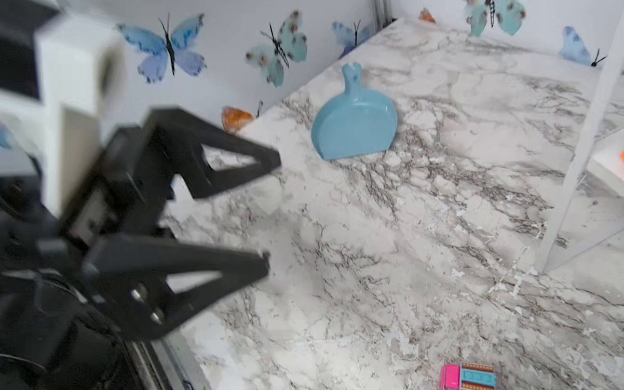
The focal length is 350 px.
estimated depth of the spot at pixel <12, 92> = 6.1 inches
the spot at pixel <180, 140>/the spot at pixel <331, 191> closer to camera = The spot at pixel <180, 140>
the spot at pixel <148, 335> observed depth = 7.4 inches
